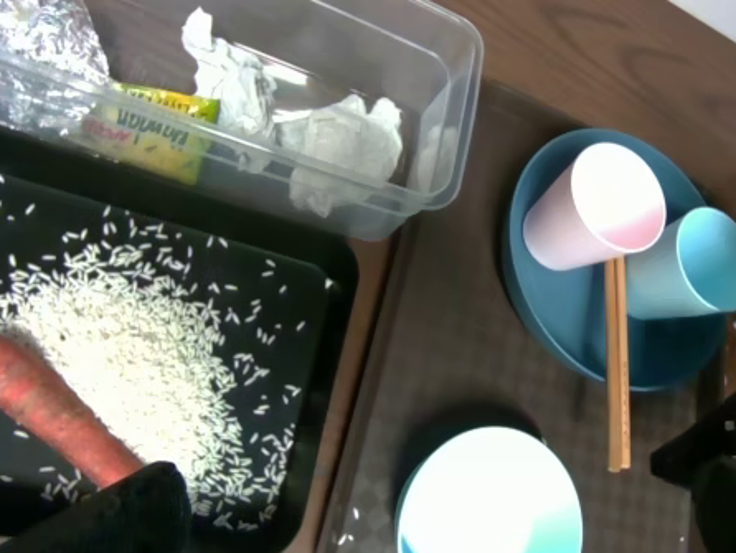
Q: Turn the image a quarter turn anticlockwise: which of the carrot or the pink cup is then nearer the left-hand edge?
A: The pink cup
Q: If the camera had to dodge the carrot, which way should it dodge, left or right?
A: Right
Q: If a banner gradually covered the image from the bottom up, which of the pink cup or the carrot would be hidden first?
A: The carrot
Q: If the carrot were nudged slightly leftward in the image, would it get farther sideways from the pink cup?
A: Yes
